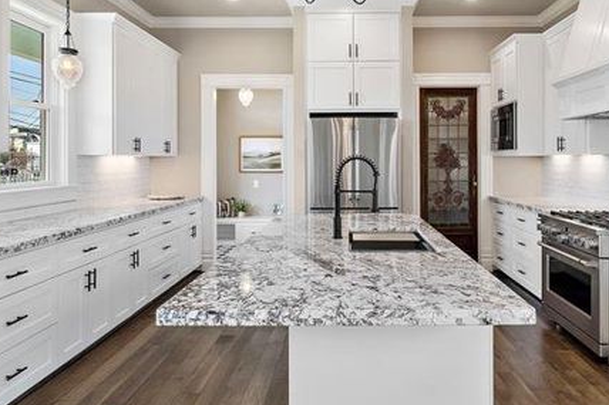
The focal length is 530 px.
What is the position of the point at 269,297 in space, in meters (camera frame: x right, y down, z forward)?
(-0.09, 0.26, 1.52)

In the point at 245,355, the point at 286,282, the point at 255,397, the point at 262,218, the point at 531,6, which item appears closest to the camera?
the point at 286,282

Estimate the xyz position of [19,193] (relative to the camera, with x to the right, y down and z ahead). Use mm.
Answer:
(-1912, -76, 3751)

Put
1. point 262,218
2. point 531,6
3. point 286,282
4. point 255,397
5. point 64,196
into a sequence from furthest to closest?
point 262,218
point 531,6
point 64,196
point 255,397
point 286,282

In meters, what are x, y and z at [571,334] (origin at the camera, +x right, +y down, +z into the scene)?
(1.89, 0.92, 3.64)

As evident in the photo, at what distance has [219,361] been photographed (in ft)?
11.7

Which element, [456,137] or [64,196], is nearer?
[64,196]

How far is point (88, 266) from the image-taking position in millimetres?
3640

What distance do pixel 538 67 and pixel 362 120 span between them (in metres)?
1.82

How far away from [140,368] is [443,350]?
2.37 meters

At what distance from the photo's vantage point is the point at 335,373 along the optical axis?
5.78ft

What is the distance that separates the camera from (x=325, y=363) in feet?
5.77

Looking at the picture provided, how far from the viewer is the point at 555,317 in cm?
383

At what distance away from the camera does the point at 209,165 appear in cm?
608

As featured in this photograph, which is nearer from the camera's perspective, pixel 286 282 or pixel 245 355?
pixel 286 282

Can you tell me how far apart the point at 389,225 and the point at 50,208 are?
2608mm

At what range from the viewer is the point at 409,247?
2386 millimetres

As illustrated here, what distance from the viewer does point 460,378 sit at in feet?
5.67

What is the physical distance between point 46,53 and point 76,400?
2669 millimetres

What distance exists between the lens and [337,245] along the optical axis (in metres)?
2.48

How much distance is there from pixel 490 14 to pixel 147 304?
4627 mm

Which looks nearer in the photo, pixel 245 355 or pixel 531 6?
pixel 245 355

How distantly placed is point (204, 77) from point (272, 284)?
4.82 m
